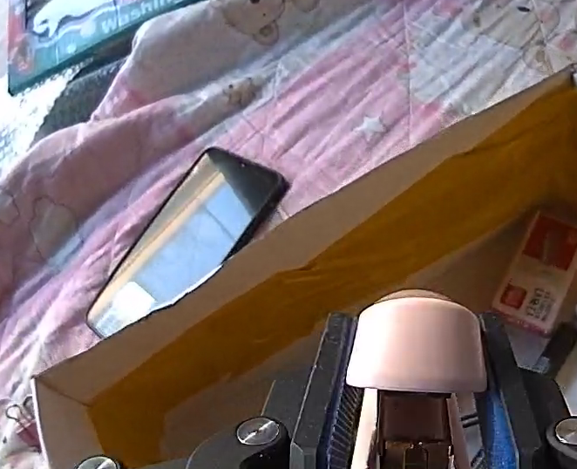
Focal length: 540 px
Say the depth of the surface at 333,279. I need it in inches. 10.7 inches.
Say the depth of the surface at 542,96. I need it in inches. 8.8 inches.
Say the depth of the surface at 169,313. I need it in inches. 9.4 inches.
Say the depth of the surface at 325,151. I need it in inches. 15.7 inches.
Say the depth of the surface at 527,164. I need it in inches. 10.1 inches.
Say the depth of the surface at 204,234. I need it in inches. 15.5 inches.
